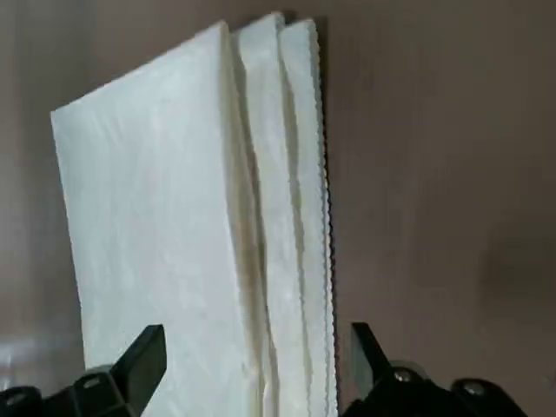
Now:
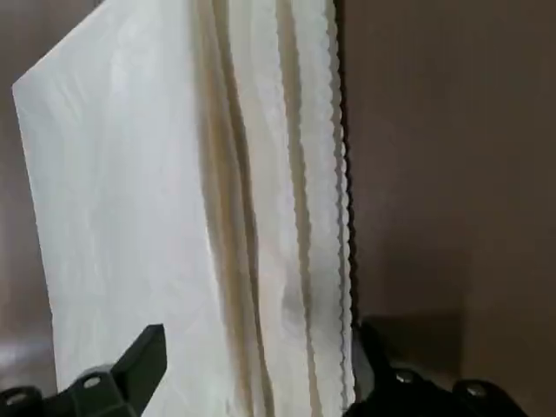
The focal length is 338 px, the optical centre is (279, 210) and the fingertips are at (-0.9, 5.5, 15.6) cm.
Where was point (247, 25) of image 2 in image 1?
[261, 98]
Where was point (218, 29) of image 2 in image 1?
[239, 98]
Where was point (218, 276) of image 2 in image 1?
[237, 268]
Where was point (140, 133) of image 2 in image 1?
[174, 163]
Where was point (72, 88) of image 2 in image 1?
[112, 122]
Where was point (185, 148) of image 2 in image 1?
[213, 178]
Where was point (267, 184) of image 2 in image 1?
[275, 207]
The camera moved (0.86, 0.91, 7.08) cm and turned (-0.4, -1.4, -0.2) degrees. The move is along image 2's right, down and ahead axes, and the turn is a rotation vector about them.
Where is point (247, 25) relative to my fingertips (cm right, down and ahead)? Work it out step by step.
In image 1: (261, 98)
Lens distortion: small
Corrected for the turn = (261, 98) rotated by (0.4, 1.4, 0.2) degrees = (270, 95)
Shift in y = 95 − 25 = 70 px
Pixels from centre = 95 − 210 = -115 px
Depth = (focal length × move down − pixels from centre × move ahead) / shift = (338 × 0.91 − (-115) × 7.08) / 70 = (307.58 − (-814.2)) / 70 = 1121.78 / 70 = 16.0 cm
Right of the camera = (x − centre x) × depth / focal length = (247 − 279) × 16.0 / 338 = -1.5 cm
Down from the camera = (y − centre y) × depth / focal length = (25 − 210) × 16.0 / 338 = -8.8 cm
From the fingertips = (right, down, depth) − fingertips = (-1.5, -8.8, 16.0) − (-0.9, 5.5, 15.6) = (-0.6, -14.3, 0.4) cm
Between the fingers? no
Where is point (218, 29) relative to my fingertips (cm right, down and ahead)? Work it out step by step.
In image 1: (239, 98)
Lens distortion: small
Corrected for the turn = (239, 98) rotated by (0.4, 1.4, 0.2) degrees = (248, 96)
Shift in y = 96 − 29 = 67 px
Pixels from centre = 96 − 210 = -114 px
Depth = (focal length × move down − pixels from centre × move ahead) / shift = (338 × 0.91 − (-114) × 7.08) / 67 = (307.58 − (-807.12)) / 67 = 1114.7 / 67 = 16.6 cm
Right of the camera = (x − centre x) × depth / focal length = (218 − 279) × 16.6 / 338 = -3.0 cm
Down from the camera = (y − centre y) × depth / focal length = (29 − 210) × 16.6 / 338 = -8.9 cm
From the fingertips = (right, down, depth) − fingertips = (-3.0, -8.9, 16.6) − (-0.9, 5.5, 15.6) = (-2.1, -14.4, 1.0) cm
Between the fingers? no
